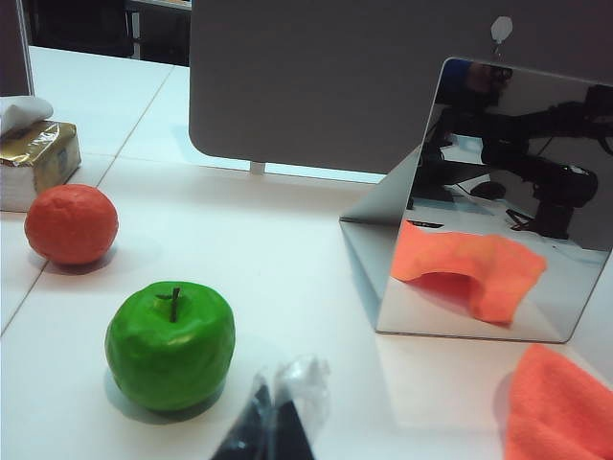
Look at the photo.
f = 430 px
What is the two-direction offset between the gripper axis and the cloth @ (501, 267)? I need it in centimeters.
In the gripper's own frame, pointing the fingers straight at the cloth @ (501, 267) calls for a shift of 16.5cm to the right and 12.7cm down.
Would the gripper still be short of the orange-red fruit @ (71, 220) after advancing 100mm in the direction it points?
Yep.
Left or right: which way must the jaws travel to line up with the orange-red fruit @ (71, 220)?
left
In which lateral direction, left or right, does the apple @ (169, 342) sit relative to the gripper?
Easy: left.
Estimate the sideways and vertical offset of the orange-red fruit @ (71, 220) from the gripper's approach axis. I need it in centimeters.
It's 19.7cm to the left and 9.0cm down in the gripper's frame.
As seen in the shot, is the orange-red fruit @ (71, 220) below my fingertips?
Nope.
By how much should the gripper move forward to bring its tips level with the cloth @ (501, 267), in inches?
Still 9.6in.
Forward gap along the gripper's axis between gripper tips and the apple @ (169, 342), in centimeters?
12.6cm or so.
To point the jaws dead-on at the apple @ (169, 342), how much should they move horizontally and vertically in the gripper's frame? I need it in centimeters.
In the gripper's own frame, pointing the fingers straight at the apple @ (169, 342) calls for a shift of 7.7cm to the left and 10.1cm down.
